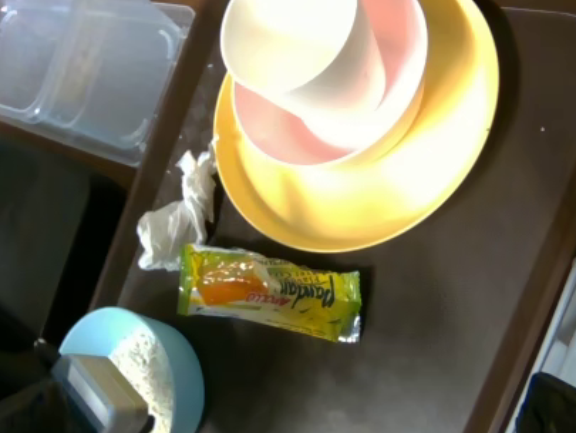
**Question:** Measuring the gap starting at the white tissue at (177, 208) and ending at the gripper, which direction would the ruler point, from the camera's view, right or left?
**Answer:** right

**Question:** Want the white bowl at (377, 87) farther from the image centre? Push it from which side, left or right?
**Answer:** left

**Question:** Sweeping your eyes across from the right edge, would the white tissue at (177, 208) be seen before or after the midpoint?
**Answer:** after

